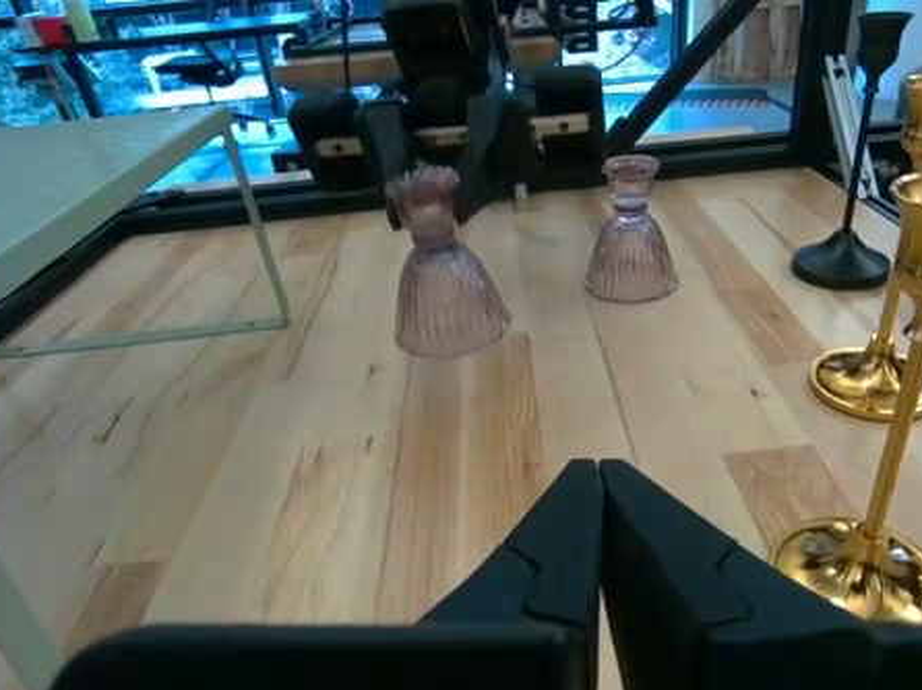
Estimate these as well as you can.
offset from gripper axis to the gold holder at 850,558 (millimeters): right 112 and down 101
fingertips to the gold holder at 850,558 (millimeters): 196
